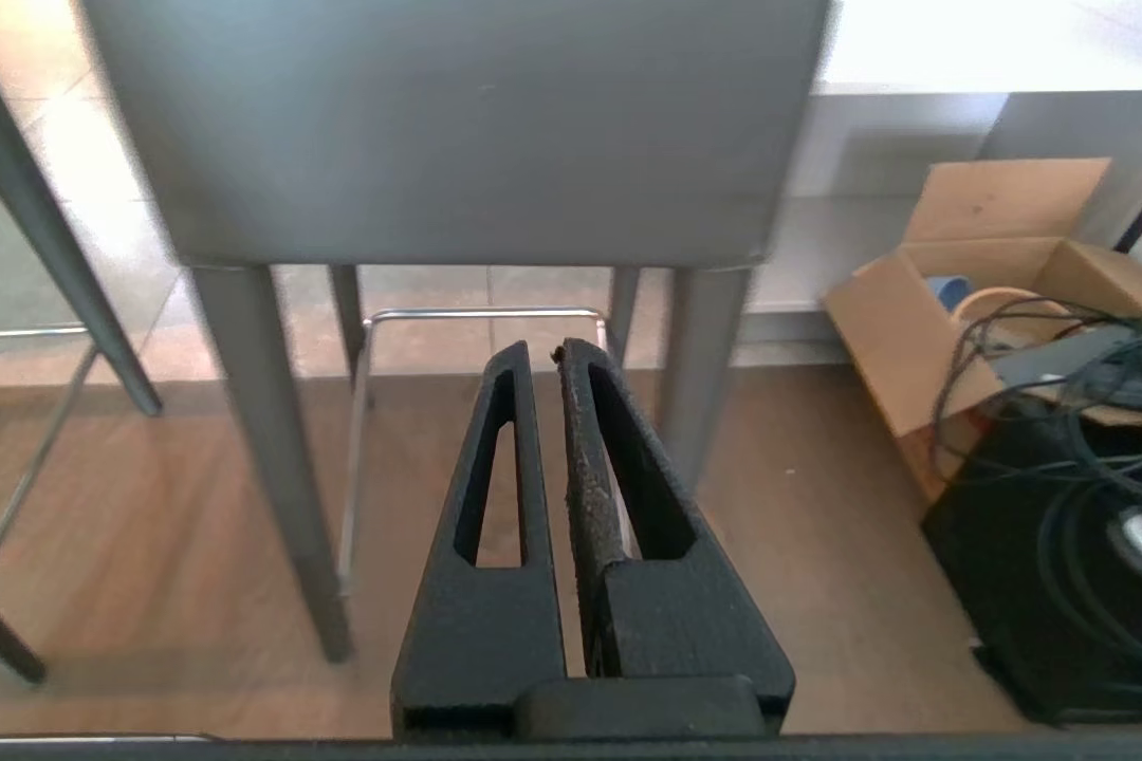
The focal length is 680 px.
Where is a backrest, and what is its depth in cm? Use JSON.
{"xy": [365, 130], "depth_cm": 35.0}
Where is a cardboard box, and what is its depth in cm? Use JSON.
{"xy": [999, 207], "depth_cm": 92.2}
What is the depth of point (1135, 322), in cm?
78.9
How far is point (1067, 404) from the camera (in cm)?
66.2
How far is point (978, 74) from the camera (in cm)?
82.3
